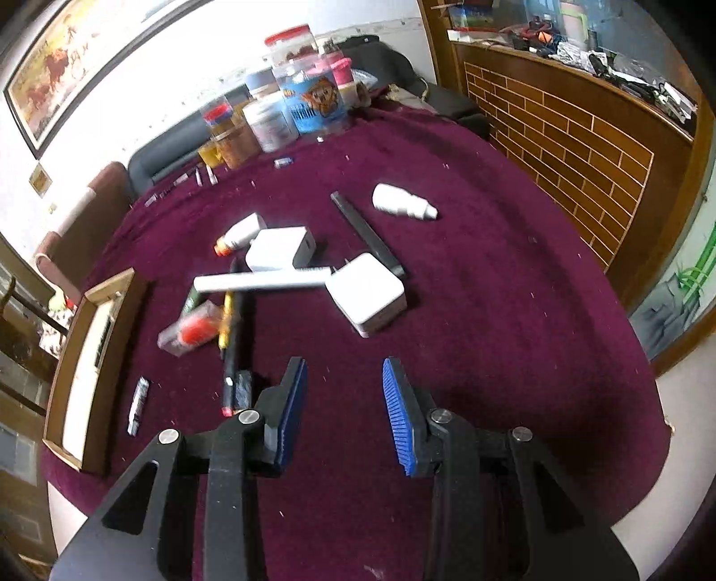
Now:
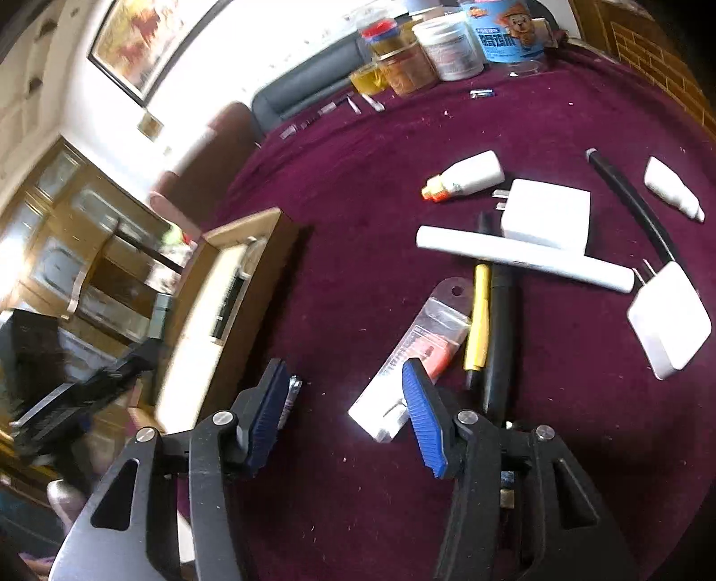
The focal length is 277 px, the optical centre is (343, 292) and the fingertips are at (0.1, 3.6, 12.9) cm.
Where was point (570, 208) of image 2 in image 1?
[289, 241]
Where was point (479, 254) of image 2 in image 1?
[227, 287]
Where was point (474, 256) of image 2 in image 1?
[224, 289]
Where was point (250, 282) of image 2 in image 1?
[114, 325]
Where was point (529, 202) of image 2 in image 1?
[264, 245]
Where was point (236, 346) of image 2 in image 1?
[108, 379]
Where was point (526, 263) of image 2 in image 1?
[253, 286]
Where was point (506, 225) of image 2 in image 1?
[248, 263]
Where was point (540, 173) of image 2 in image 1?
[294, 219]
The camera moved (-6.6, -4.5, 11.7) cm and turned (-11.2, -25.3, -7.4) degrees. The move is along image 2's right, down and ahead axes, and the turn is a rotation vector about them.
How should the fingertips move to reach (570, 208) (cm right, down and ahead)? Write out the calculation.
Match in image 1: (289, 241)
Lens distortion: too large to triangulate
Depth by eye ≈ 11.7 cm
Right of the camera ≈ 13.5 cm
Down from the camera ≈ -5.0 cm
From the fingertips = (right, down, depth) - fingertips = (13.5, -5.0, 11.7) - (0.1, 3.6, 12.9) = (13.4, -8.6, -1.2) cm
Between the fingers? no
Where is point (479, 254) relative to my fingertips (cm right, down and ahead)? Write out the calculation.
Match in image 1: (227, 287)
Lens distortion: too large to triangulate
Depth by eye ≈ 14.5 cm
Right of the camera ≈ 7.9 cm
Down from the camera ≈ -2.2 cm
From the fingertips = (right, down, depth) - fingertips = (7.9, -2.2, 14.5) - (0.1, 3.6, 12.9) = (7.8, -5.8, 1.6) cm
Between the fingers? no
